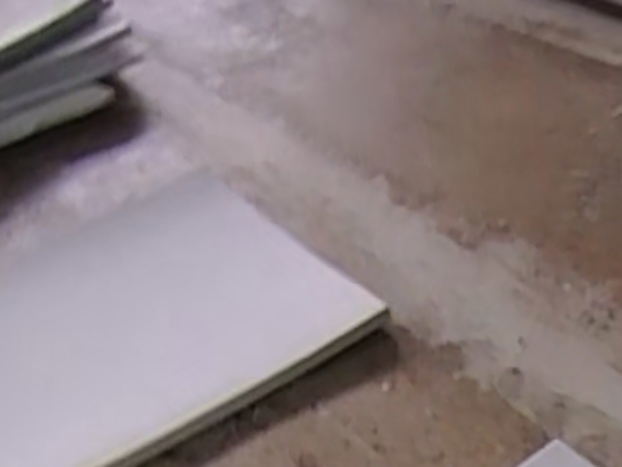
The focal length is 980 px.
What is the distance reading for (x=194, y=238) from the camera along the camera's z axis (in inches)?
29.45

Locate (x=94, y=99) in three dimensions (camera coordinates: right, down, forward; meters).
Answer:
(-0.210, -0.130, 0.952)

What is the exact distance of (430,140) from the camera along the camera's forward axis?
85.2cm

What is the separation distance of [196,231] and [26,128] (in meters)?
0.268

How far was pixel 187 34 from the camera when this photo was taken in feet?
3.799

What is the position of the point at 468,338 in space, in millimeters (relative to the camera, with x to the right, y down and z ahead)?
(102, 69, 637)

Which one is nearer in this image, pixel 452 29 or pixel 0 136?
pixel 0 136

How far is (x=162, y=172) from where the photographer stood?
856mm

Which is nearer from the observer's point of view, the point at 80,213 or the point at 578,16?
the point at 80,213

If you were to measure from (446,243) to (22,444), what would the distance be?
339 millimetres

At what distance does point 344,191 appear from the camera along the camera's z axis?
80.9 centimetres

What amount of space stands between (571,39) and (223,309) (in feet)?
1.762

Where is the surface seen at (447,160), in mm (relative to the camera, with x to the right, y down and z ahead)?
(114, -61, 819)

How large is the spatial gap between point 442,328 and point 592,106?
34.0cm

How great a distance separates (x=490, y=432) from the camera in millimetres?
569

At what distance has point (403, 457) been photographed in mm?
559

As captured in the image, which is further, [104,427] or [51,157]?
[51,157]

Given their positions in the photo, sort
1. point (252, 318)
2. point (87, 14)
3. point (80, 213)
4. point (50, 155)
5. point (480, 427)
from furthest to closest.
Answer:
point (87, 14) → point (50, 155) → point (80, 213) → point (252, 318) → point (480, 427)

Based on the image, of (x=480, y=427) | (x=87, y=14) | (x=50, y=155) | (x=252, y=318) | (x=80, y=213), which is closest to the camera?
(x=480, y=427)

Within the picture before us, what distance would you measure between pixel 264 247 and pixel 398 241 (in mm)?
104

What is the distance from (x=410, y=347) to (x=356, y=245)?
0.437ft

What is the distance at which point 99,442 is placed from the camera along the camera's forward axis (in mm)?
568

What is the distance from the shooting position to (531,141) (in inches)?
32.43
